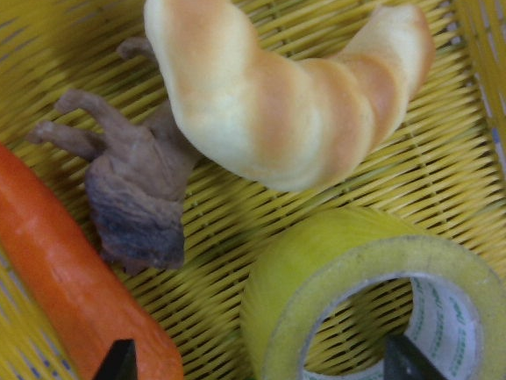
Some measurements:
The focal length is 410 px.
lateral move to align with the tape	right: 32 mm
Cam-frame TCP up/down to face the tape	up
